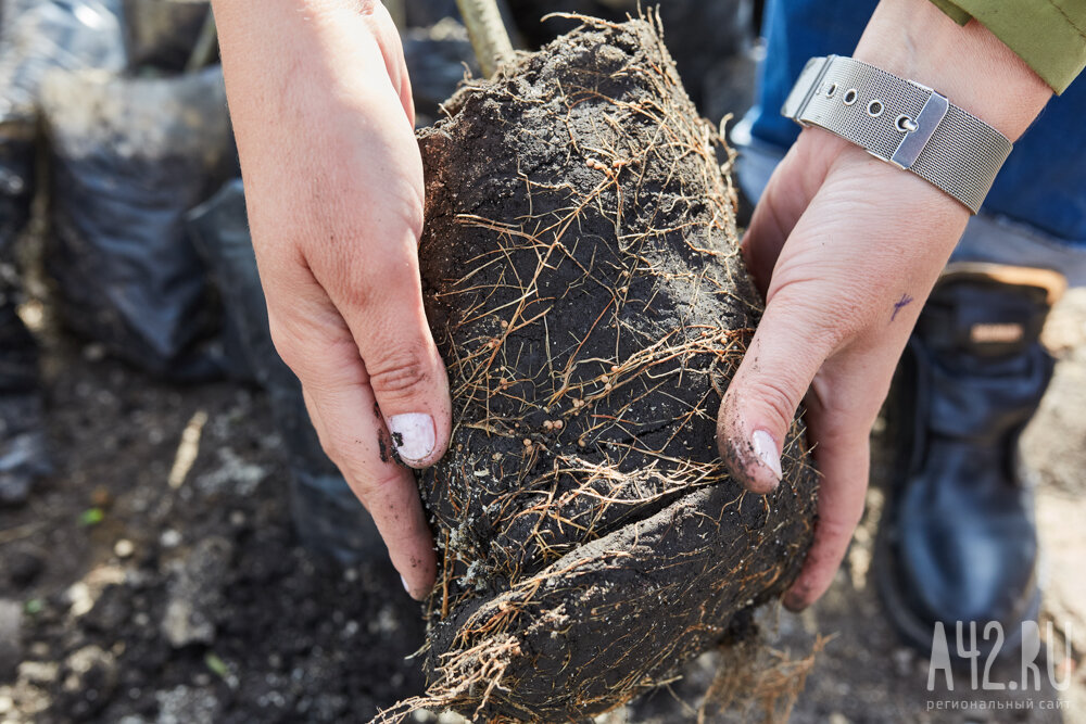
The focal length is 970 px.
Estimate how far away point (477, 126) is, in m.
0.423
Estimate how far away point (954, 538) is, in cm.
64.3
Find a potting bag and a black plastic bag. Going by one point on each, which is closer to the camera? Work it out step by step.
Potting bag: pixel (135, 211), depth: about 73.4 cm
Black plastic bag: pixel (283, 391), depth: about 59.8 cm
Comparison: 59.8 < 73.4
Closer to the camera: black plastic bag
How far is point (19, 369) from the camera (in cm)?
72.2
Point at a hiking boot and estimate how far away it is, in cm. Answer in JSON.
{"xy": [968, 459], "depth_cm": 66.2}
